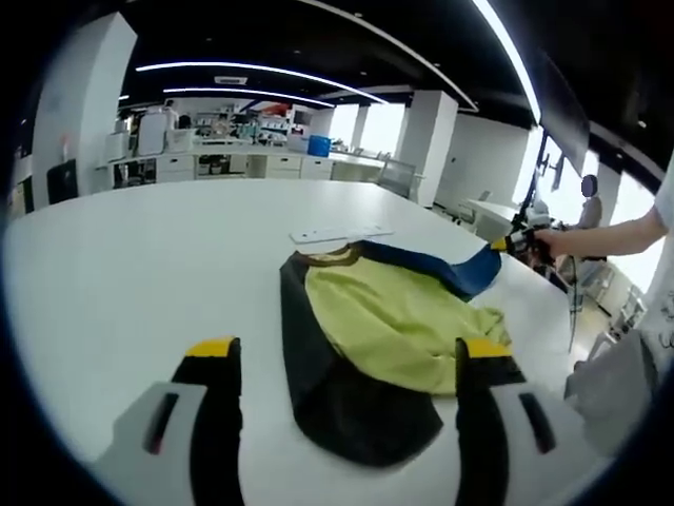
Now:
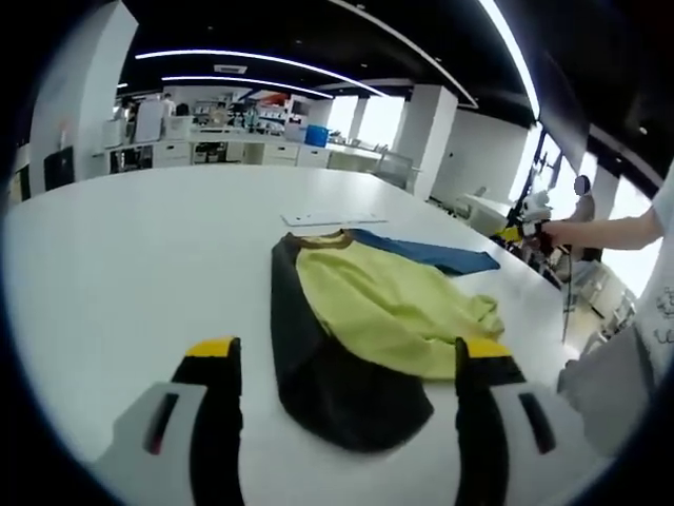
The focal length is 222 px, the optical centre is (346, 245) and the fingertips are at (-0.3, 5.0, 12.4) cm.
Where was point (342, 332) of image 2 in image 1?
[353, 353]
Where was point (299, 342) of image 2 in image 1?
[311, 362]
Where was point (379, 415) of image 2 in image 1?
[390, 431]
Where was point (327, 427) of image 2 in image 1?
[340, 444]
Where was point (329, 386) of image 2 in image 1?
[341, 405]
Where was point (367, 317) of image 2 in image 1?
[376, 337]
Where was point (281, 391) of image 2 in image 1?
[296, 412]
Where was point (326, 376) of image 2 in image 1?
[339, 396]
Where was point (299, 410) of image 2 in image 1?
[314, 430]
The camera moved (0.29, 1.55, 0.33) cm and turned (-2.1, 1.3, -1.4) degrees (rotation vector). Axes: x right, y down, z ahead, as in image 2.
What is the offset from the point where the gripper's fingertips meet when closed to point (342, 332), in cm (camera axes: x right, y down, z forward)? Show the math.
Match in image 1: (353, 353)
Lens distortion: too large to triangulate
Depth ≈ 21.8 cm
Right of the camera ≈ -0.3 cm
Down from the camera ≈ 9.0 cm
Offset = (right, down, depth) − fingertips = (-0.3, 9.0, 21.8) − (-0.3, 5.0, 12.4) = (0.0, 4.0, 9.4) cm
If I closed now, would that point be between the fingertips? no
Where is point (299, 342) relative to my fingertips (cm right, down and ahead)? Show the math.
Match in image 1: (311, 362)
Lens distortion: too large to triangulate
Depth ≈ 19.8 cm
Right of the camera ≈ -4.5 cm
Down from the camera ≈ 9.3 cm
Offset = (right, down, depth) − fingertips = (-4.5, 9.3, 19.8) − (-0.3, 5.0, 12.4) = (-4.2, 4.3, 7.4) cm
If I closed now, would that point be between the fingertips? no
